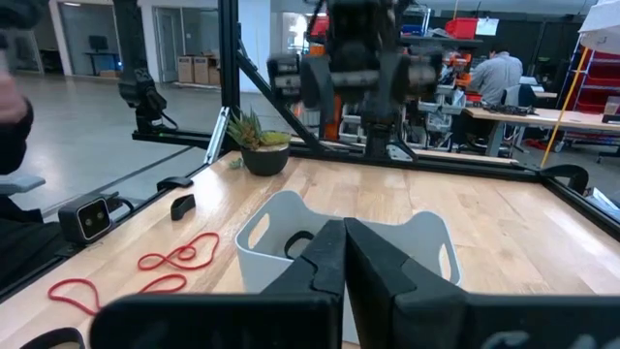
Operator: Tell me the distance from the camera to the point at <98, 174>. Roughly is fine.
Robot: Approximately 258 cm.
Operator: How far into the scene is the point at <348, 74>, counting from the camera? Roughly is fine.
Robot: 32 cm or so.
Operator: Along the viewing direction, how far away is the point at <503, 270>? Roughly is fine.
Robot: I'd estimate 39 cm.
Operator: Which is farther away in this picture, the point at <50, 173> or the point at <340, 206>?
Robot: The point at <50, 173> is more distant.
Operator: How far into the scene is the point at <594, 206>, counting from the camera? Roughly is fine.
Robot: That's 55 cm.
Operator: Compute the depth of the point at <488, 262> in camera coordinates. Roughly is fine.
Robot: Its depth is about 41 cm.
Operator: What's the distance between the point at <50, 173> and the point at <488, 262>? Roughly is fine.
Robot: My estimate is 319 cm.
